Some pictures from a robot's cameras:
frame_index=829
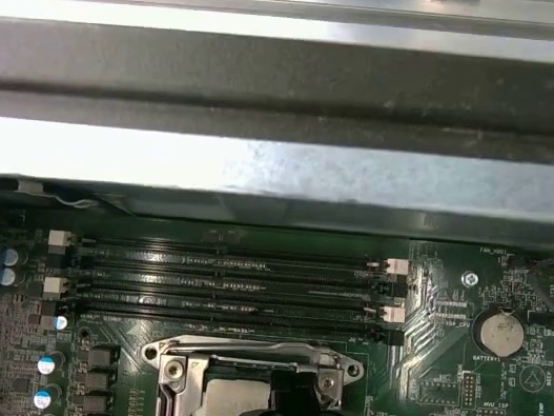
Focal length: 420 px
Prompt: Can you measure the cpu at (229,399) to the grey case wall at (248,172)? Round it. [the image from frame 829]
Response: 16 cm

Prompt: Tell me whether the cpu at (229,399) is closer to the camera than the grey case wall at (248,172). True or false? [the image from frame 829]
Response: false

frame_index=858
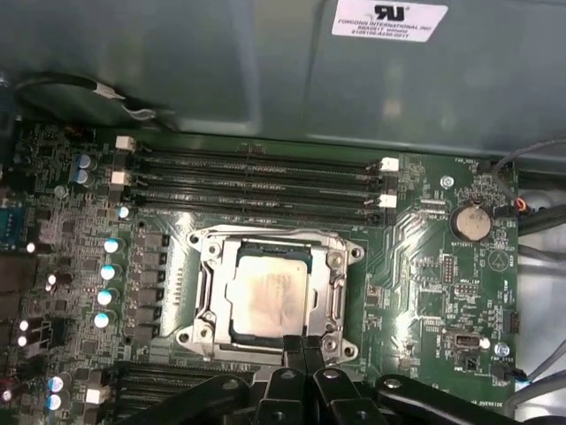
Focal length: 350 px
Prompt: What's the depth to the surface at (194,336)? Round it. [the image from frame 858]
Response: 19 cm

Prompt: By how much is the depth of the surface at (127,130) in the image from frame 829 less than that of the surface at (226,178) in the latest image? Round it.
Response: 16 cm

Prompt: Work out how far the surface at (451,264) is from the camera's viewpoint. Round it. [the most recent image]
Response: 20 cm

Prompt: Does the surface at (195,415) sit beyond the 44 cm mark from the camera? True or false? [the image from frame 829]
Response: false

